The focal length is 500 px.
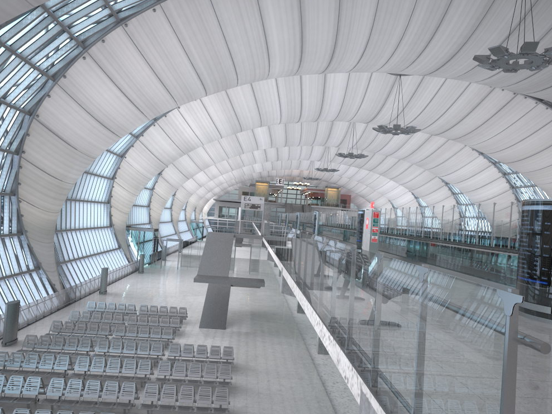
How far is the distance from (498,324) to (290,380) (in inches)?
719

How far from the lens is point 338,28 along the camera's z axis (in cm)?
2754

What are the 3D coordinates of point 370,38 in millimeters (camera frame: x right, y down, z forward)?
(5438, -9746, 28636)

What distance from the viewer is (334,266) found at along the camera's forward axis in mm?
5746

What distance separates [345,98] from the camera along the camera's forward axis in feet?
150

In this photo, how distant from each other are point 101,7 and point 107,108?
265 inches

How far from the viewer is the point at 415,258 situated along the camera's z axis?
16.7 metres

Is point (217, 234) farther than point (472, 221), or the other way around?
point (217, 234)

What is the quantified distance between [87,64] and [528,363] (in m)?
25.3

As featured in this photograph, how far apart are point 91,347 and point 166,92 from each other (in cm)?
1551

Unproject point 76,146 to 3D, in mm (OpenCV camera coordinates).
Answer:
(-11624, -3544, 28841)

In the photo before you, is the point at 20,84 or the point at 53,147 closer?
the point at 20,84

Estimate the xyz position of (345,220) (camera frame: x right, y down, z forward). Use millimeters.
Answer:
(5188, 1009, 37252)

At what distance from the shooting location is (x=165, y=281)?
4319 cm

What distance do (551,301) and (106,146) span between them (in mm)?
28718

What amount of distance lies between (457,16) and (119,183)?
105 feet

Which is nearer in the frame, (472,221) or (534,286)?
(534,286)

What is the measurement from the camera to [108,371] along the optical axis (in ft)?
56.7

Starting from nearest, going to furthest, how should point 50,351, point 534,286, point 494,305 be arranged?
point 494,305, point 534,286, point 50,351

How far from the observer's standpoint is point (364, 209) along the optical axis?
19734mm

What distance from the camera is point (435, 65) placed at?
1273 inches

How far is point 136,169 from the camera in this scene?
46.4 m

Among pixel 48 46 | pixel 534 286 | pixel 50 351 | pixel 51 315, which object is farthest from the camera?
pixel 51 315
